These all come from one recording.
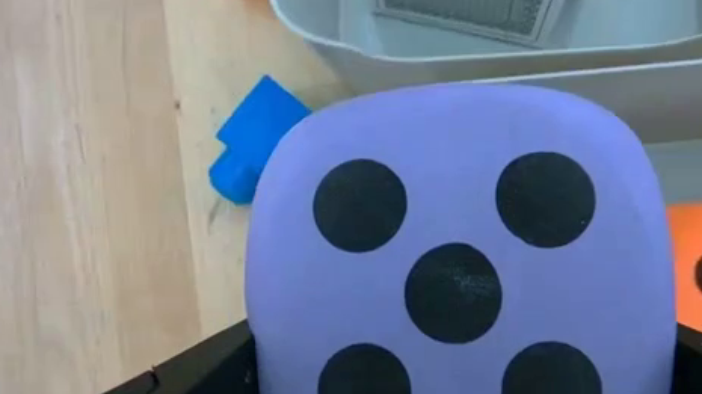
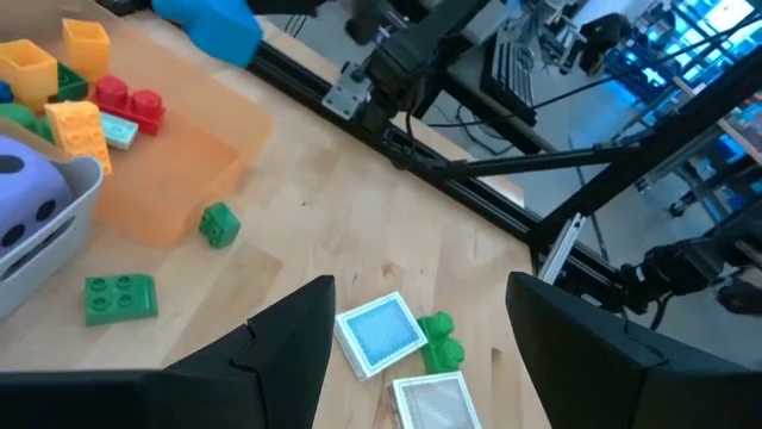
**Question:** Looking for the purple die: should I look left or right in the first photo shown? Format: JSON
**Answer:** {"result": "right"}

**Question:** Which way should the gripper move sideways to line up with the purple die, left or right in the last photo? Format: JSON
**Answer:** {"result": "left"}

